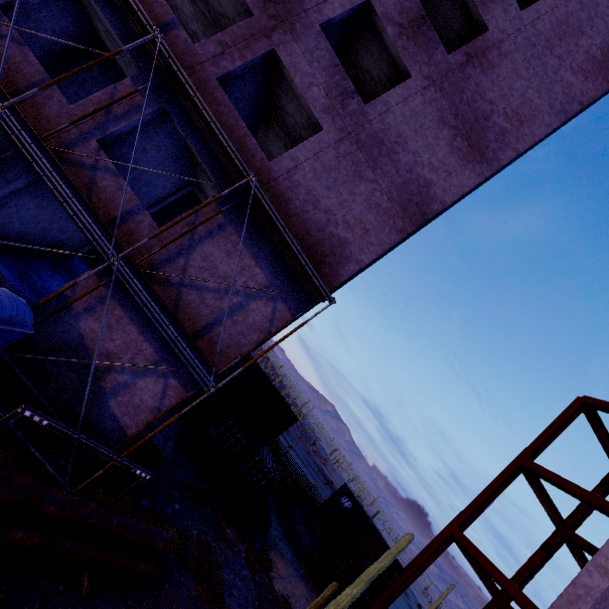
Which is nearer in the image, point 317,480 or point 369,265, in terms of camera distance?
point 369,265

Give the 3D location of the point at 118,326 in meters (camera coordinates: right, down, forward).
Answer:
(-5.40, 0.63, 9.32)

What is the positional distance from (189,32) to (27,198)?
1244 centimetres

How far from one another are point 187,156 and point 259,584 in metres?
19.1

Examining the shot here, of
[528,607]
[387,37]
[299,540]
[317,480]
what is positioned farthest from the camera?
[317,480]

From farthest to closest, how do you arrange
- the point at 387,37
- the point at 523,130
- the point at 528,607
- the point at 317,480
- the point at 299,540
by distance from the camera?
the point at 317,480
the point at 299,540
the point at 523,130
the point at 387,37
the point at 528,607

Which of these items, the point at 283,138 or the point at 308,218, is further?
the point at 283,138

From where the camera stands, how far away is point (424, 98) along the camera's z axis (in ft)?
38.0

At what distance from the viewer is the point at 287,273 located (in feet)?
34.4

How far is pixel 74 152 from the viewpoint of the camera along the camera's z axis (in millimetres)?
8805

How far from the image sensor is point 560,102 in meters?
13.1

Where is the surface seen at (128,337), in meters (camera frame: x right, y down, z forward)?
(-5.15, 0.96, 9.39)

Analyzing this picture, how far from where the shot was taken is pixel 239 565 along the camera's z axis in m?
13.3

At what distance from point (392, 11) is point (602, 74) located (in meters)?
9.85

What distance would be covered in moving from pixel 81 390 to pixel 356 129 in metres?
11.8

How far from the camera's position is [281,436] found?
74.3 metres

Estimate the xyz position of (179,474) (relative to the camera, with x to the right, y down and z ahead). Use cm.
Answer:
(-535, 726, 1381)

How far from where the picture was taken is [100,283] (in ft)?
30.1

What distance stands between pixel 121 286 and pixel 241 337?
376 cm

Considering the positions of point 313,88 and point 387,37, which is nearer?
point 313,88

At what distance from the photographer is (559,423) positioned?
13624 millimetres

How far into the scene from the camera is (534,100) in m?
12.8

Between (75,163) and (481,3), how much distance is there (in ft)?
50.4
